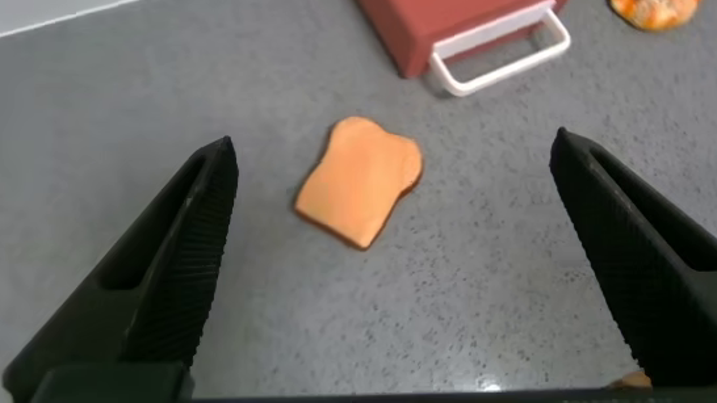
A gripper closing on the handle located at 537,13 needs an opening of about 5.9 centimeters.
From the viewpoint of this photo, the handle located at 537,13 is 45.0 centimeters away.
